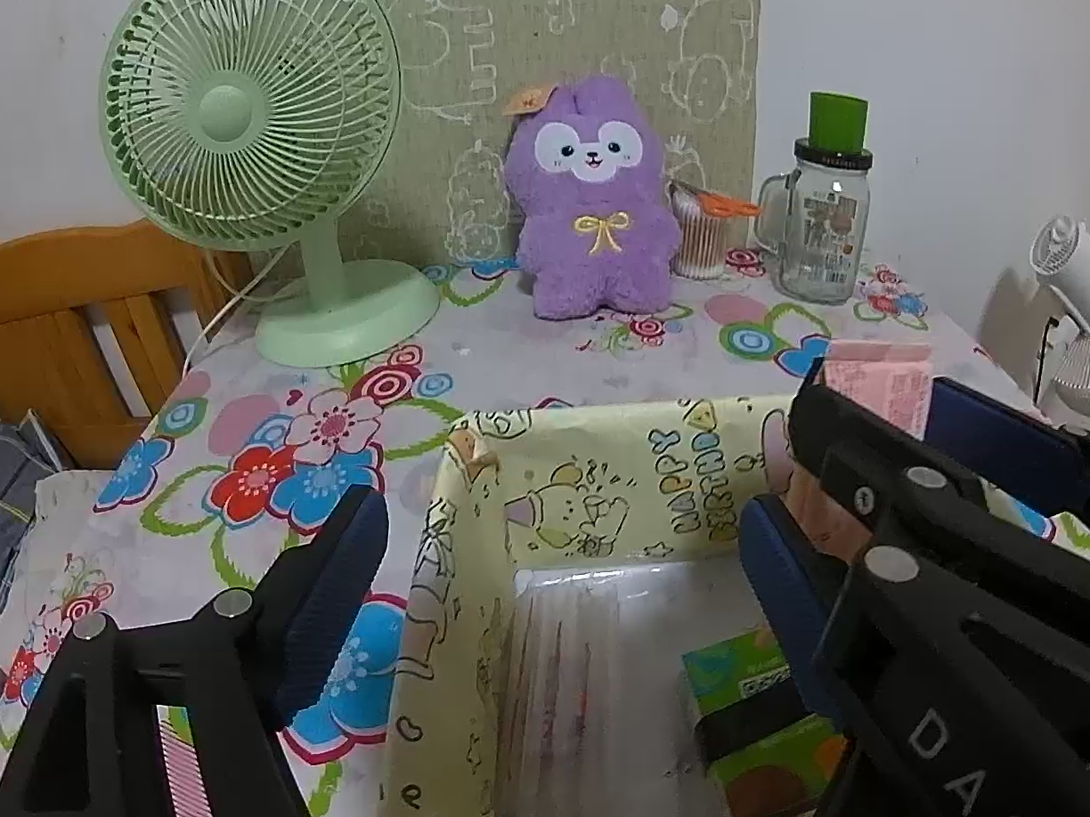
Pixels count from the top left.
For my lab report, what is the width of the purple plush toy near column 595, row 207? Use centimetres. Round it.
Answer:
12 cm
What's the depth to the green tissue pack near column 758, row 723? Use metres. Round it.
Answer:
0.14 m
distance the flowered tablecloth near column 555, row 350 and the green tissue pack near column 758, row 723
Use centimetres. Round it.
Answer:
30 cm
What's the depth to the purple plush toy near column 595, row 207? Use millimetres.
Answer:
420 mm
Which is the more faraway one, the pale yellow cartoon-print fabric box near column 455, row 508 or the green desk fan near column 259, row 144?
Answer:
The green desk fan
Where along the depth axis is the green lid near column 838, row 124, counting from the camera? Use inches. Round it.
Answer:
15 in
